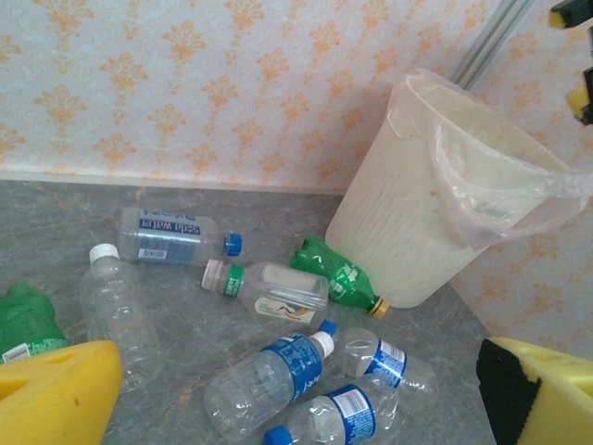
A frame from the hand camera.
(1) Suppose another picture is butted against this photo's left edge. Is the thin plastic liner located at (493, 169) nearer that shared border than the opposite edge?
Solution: no
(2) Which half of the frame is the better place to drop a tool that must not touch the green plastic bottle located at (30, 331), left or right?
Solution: right
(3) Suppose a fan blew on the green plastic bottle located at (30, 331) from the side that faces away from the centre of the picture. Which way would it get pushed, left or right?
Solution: right
